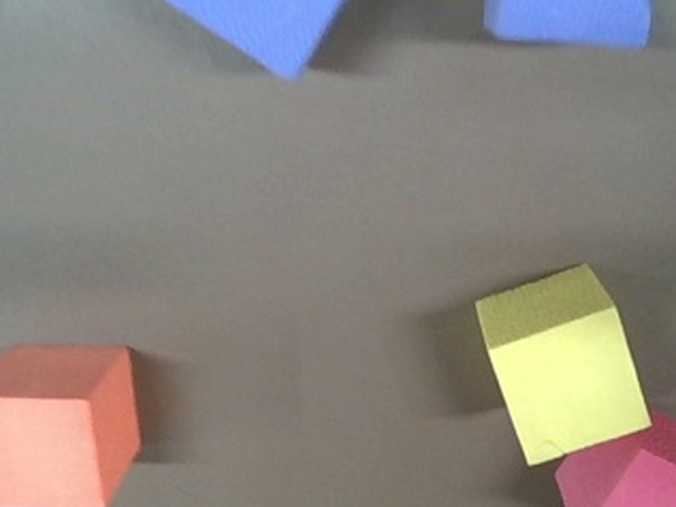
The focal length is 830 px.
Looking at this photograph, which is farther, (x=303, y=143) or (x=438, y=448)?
(x=438, y=448)

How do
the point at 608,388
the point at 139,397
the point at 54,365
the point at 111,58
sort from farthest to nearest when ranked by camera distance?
the point at 139,397 → the point at 54,365 → the point at 111,58 → the point at 608,388

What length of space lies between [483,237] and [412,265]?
0.038 metres

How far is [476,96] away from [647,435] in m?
0.184

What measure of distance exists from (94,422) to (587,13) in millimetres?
281

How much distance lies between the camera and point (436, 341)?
1.401 feet

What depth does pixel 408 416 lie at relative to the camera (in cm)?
44.1

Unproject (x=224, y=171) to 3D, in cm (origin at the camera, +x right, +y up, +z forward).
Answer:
(-5.4, 4.0, 40.7)

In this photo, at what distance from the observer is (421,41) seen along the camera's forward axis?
382mm

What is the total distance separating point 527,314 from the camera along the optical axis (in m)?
0.378

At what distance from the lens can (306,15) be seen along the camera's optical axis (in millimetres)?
322

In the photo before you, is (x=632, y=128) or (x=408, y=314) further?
(x=408, y=314)

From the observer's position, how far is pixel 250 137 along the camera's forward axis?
40.1cm

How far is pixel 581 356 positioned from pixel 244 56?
0.206m

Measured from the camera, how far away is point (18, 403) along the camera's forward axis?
1.269 ft

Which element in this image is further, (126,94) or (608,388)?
(126,94)

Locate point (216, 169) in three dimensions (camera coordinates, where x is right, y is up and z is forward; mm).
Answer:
(-58, 41, 407)

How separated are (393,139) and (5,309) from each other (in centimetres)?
21.8

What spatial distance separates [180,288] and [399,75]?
0.504ft

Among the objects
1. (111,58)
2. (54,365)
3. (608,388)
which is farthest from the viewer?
(54,365)

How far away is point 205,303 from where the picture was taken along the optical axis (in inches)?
16.87

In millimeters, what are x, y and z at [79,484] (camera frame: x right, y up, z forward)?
(-121, -109, 397)

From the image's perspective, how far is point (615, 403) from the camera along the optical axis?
366mm
